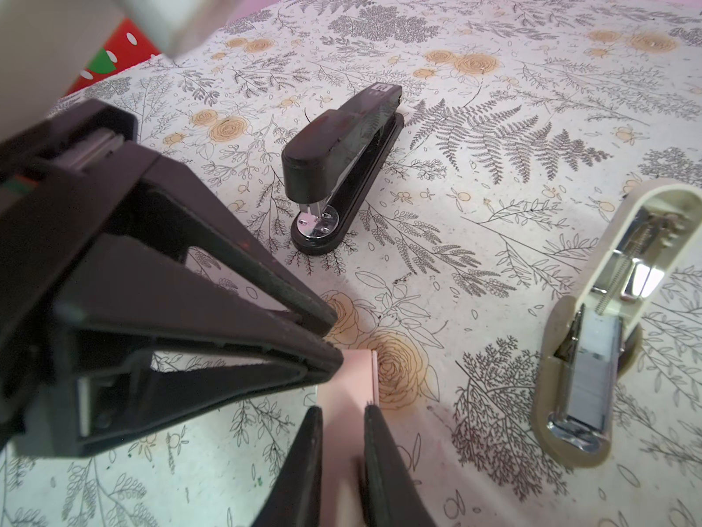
Could you work out the distance between the pink block at (356,378) and the floral table at (520,115)? No need to be exact. Don't use digits. -> twenty-six centimetres
Looking at this photo, is the pink block at (356,378) or point (578,290) farther from where the picture was taken? -> point (578,290)
How far into the scene is the floral table at (520,115), counting from the camera? No need to be exact. Don't use digits. -> twenty-six centimetres
Give me the depth of point (380,156). No need to be exact. Don't use digits. -> twenty-three centimetres
please estimate depth for point (599,387)
No need to be exact. Don't use digits. -> twelve centimetres
When you look at this photo, can you tell me which of the two, the closed black stapler at (342,167) or the open beige stapler at (601,328), is positioned farther away from the camera that took it? -> the closed black stapler
How far into the scene is point (426,153), counting from the camera? No need to be exact. Don't use digits. -> twenty-four centimetres
Check whether point (662,31) lies at a greater depth than point (366,499). -> yes
